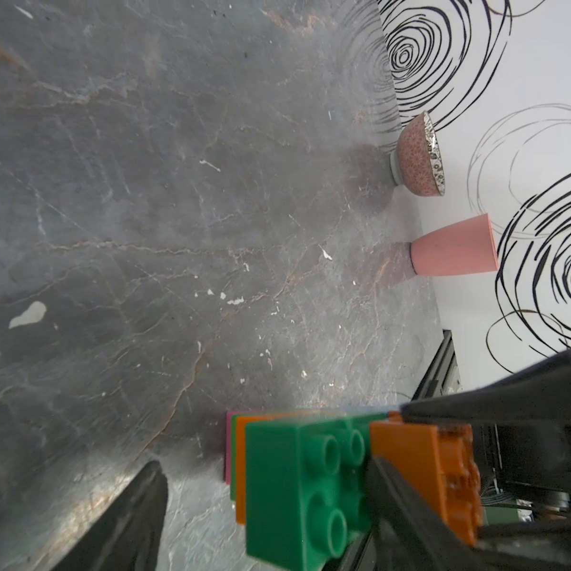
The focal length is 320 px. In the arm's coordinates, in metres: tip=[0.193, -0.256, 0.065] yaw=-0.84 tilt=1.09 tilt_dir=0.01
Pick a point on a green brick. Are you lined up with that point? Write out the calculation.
Green brick: at (292, 495)
Where the gripper would land if it went straight down: (263, 469)
Error right in the image ≈ -0.006 m, after correcting for the viewing angle (in raw pixels, the point is right of the landing spot)
Error up in the image ≈ -0.002 m
Image right, in the arm's axes = (cos(yaw), sin(yaw)) = (cos(-0.84), sin(-0.84)) = (0.667, -0.745)
Image up, in the arm's axes = (-sin(yaw), cos(yaw)) = (0.745, 0.667)
Move = error right × image right + error up × image up = -0.006 × (0.667, -0.745) + (-0.002) × (0.745, 0.667) = (-0.005, 0.003) m
Target = tip + move = (0.193, -0.256) + (-0.005, 0.003) = (0.188, -0.253) m
Length of the move = √((-0.005)² + 0.003²) = 0.006 m
Lined up (within 0.02 m)? 0.006 < 0.02, so yes
